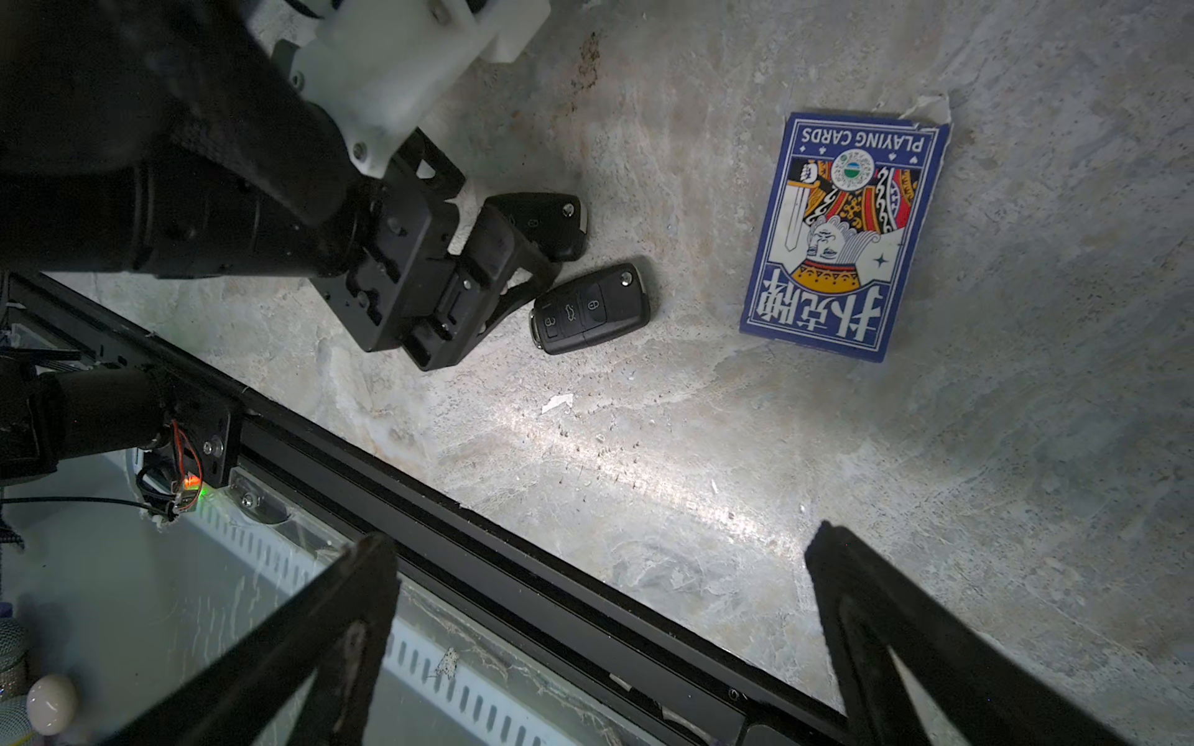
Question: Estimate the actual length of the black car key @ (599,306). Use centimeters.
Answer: Approximately 6.7 cm.

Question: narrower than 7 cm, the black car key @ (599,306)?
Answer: Yes.

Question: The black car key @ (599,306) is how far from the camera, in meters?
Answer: Approximately 0.226 m.

